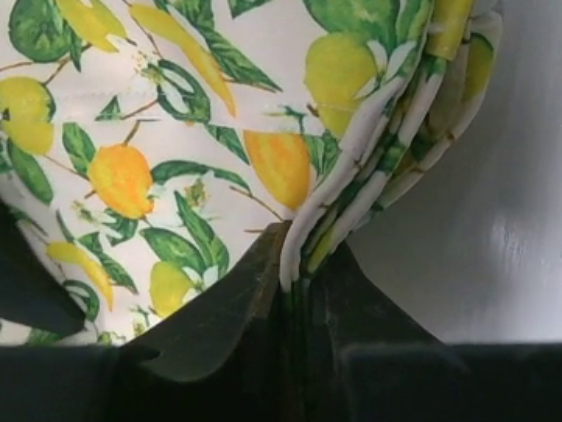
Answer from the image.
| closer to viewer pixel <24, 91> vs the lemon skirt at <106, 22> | the lemon skirt at <106, 22> |
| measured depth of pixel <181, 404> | 1.8 inches |
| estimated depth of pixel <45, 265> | 8.3 inches |
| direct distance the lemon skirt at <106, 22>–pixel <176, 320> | 3.6 inches |
